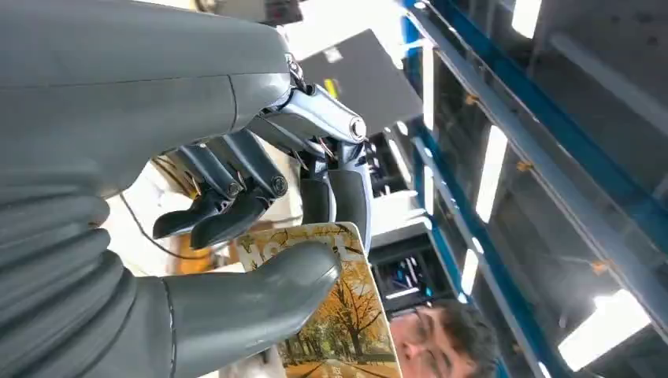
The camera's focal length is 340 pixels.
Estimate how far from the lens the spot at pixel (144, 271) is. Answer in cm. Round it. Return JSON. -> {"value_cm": 47}
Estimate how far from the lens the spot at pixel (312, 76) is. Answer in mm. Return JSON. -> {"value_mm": 760}
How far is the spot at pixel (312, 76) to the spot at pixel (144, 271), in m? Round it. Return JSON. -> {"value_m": 0.51}
